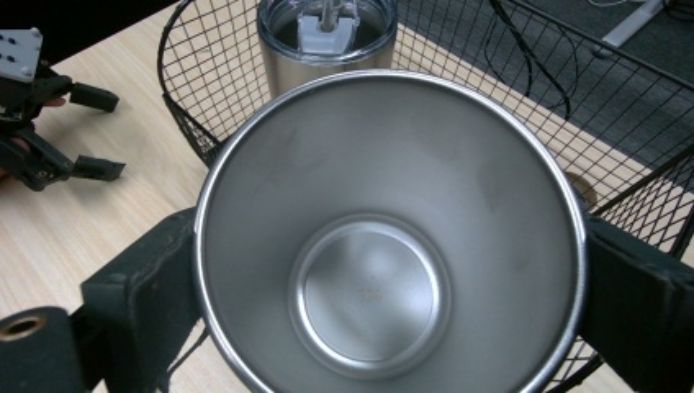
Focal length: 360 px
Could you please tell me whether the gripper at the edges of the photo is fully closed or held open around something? Held open around something
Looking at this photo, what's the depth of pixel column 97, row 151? around 37.7 centimeters
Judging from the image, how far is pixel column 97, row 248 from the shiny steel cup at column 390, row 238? around 32.2 centimeters
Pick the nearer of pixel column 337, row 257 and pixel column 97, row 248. pixel column 337, row 257
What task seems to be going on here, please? A gripper seems to be moving a metal cup into or out of a wire basket.
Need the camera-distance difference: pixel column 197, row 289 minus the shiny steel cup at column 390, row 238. around -4.4 centimeters
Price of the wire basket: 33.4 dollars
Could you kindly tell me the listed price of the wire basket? 33.4 dollars
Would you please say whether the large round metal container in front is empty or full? The large metal container looks empty.
